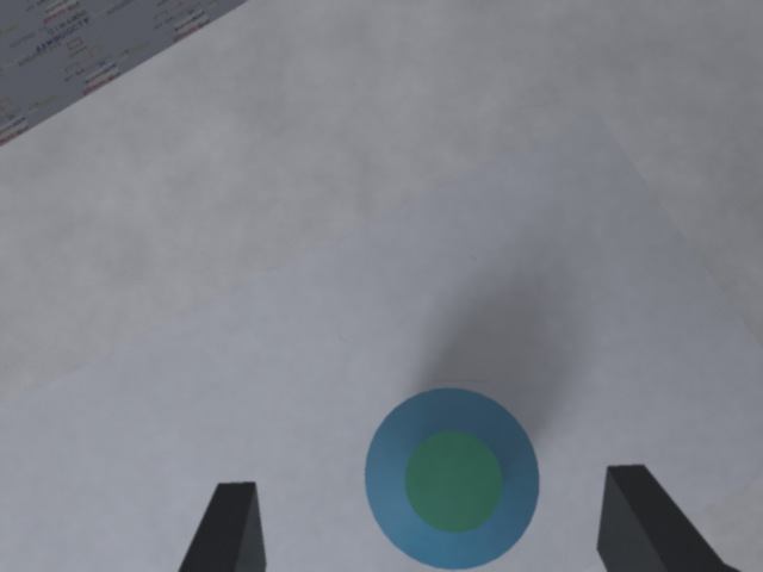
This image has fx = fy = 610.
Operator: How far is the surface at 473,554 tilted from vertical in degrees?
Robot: 36 degrees.
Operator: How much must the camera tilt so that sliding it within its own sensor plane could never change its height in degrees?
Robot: 16 degrees.
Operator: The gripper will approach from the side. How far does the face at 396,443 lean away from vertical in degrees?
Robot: 36 degrees.
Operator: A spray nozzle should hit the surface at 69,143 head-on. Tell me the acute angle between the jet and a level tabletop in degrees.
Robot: 90 degrees.
